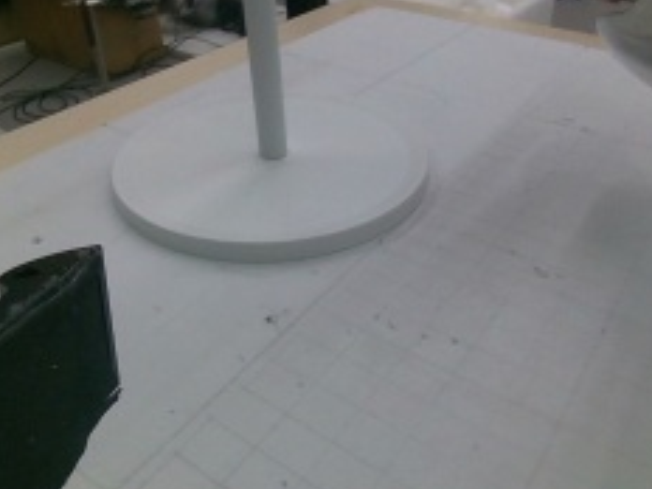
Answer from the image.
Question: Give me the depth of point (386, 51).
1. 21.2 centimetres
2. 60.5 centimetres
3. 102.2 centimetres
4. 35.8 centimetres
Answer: 2. 60.5 centimetres

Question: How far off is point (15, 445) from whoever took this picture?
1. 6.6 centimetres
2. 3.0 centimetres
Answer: 1. 6.6 centimetres

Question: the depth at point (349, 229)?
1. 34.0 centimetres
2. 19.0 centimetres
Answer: 1. 34.0 centimetres

